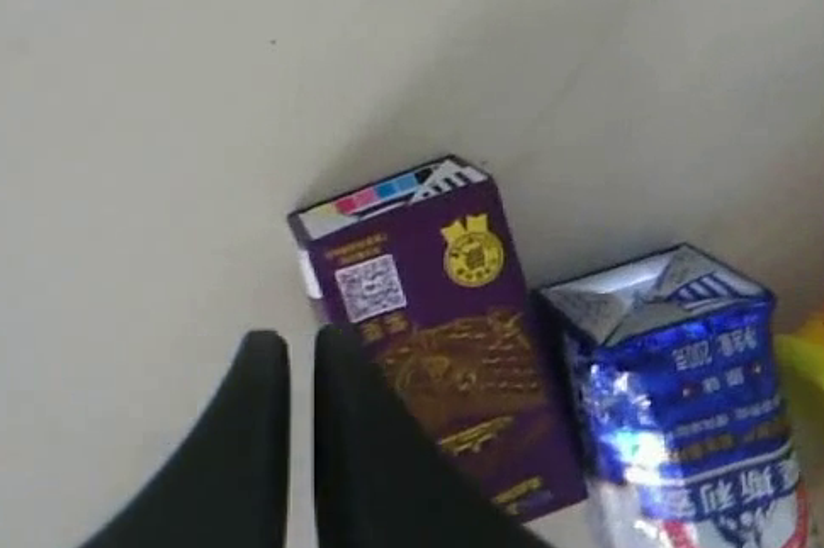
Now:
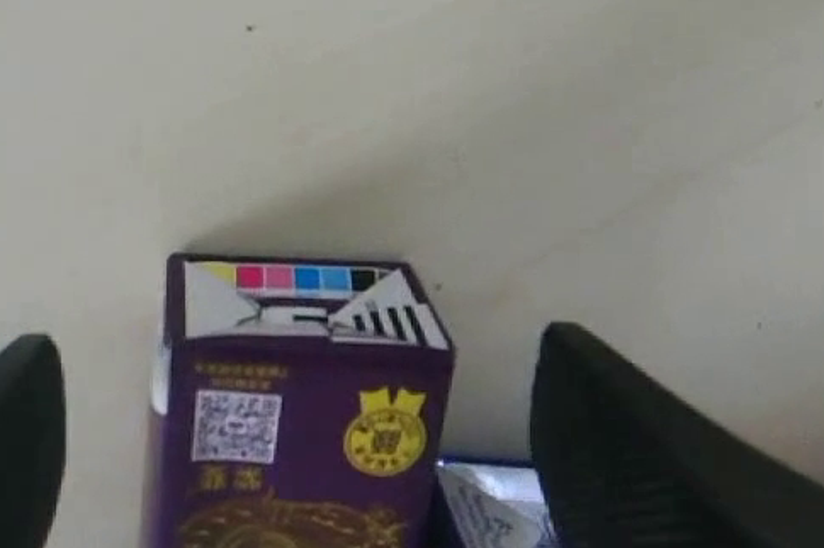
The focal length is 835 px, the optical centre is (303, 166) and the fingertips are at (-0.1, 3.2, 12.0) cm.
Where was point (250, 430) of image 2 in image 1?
[381, 287]
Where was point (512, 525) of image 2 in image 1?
[608, 300]
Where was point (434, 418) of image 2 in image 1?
[500, 229]
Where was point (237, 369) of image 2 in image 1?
[352, 246]
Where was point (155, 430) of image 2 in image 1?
[319, 311]
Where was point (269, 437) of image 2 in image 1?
[396, 286]
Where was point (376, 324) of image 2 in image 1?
[437, 190]
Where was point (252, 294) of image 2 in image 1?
[352, 213]
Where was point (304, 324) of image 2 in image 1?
[391, 209]
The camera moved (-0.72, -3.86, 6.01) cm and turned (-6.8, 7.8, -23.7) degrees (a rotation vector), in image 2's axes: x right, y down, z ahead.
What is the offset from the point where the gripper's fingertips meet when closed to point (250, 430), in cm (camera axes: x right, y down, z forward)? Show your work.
In image 1: (381, 287)
Lens distortion: small
With the camera's turn undone = (381, 287) rotated by (6.8, -7.8, 23.7) degrees = (235, 187)
Parallax in y = 187 - 430 = -243 px
Pixels from centre = 187 - 166 = 21 px
Depth = (focal length * move down - pixels from centre * move ahead) / parallax = (835 * (-3.86) - 21 * 6.01) / (-243) = (-3223.1 - 126.21) / (-243) = -3349.31 / (-243) = 13.8 cm
Right of the camera = (x - centre x) * depth / focal length = (250 - 303) * 13.8 / 835 = -0.9 cm
Down from the camera = (y - centre y) * depth / focal length = (430 - 166) * 13.8 / 835 = 4.4 cm
Offset = (right, down, depth) - fingertips = (-0.9, 4.4, 13.8) - (-0.1, 3.2, 12.0) = (-0.8, 1.2, 1.8) cm
If I closed now, would that point be between the fingertips? maybe
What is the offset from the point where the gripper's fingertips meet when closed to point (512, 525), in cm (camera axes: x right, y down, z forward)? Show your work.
In image 1: (608, 300)
Lens distortion: small
With the camera's turn undone = (608, 300) rotated by (6.8, -7.8, 23.7) degrees = (428, 282)
Parallax in y = 282 - 525 = -243 px
Pixels from centre = 282 - 166 = 116 px
Depth = (focal length * move down - pixels from centre * move ahead) / parallax = (835 * (-3.86) - 116 * 6.01) / (-243) = (-3223.1 - 697.16) / (-243) = -3920.26 / (-243) = 16.1 cm
Right of the camera = (x - centre x) * depth / focal length = (512 - 303) * 16.1 / 835 = 4.0 cm
Down from the camera = (y - centre y) * depth / focal length = (525 - 166) * 16.1 / 835 = 6.9 cm
Offset = (right, down, depth) - fingertips = (4.0, 6.9, 16.1) - (-0.1, 3.2, 12.0) = (4.1, 3.7, 4.1) cm
If I closed now, would that point be between the fingertips? no
